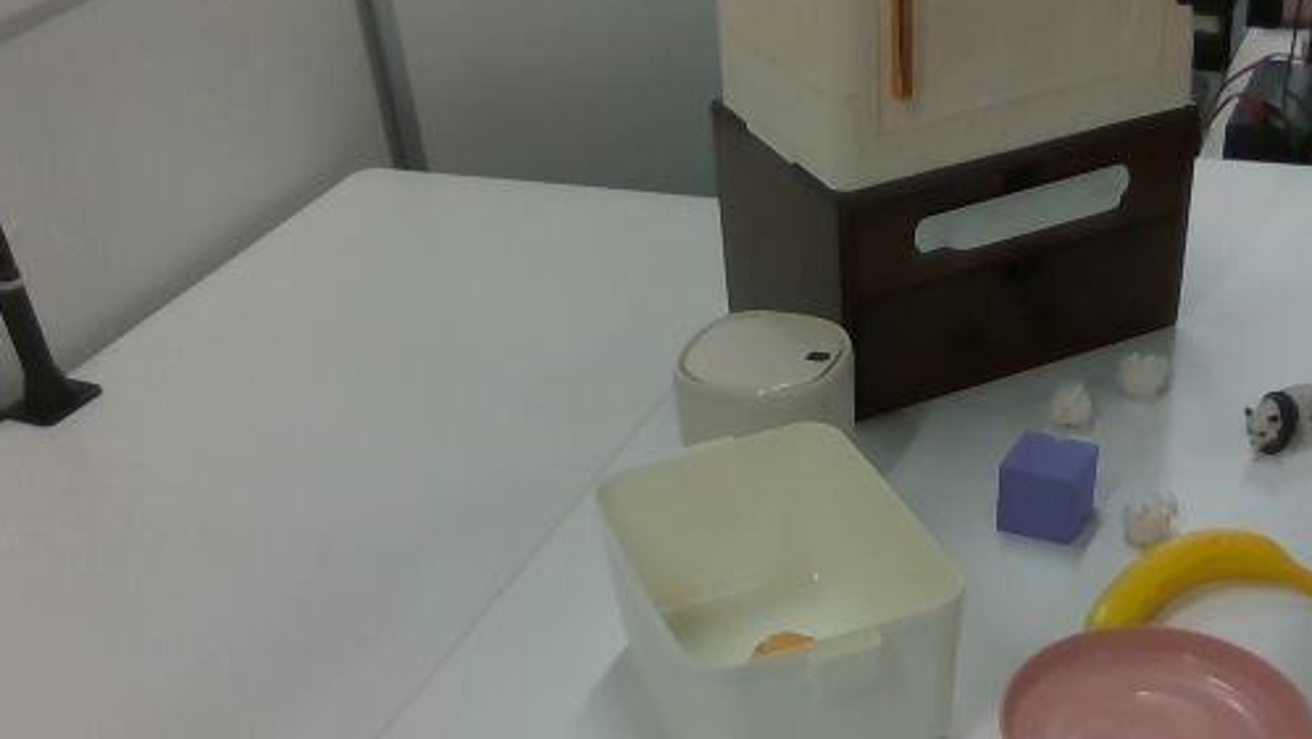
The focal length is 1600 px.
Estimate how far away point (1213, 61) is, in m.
0.980
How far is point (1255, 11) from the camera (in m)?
1.050
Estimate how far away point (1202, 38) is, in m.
0.976
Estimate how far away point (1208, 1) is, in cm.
94.5
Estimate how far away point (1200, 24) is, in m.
0.973
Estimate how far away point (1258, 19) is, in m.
1.051
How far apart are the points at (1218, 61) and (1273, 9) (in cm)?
9.3
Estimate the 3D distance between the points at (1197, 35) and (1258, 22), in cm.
10.2
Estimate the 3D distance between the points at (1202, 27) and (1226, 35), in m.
0.015
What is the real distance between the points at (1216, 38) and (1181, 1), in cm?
3.5
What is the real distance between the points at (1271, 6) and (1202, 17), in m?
0.103
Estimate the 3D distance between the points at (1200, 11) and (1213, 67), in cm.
3.5
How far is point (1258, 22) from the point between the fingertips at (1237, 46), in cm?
4.3
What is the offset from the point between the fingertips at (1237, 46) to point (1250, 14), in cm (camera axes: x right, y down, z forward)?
1.7, -3.0, 2.8
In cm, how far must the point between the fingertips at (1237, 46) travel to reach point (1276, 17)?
4.5
